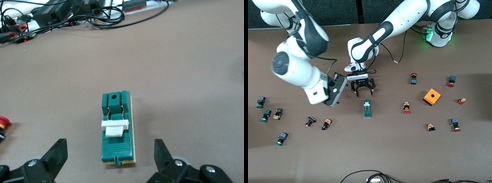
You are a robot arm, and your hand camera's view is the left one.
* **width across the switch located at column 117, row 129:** 4.6cm
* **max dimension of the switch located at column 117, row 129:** 10.9cm
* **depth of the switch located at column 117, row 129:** 20.4cm
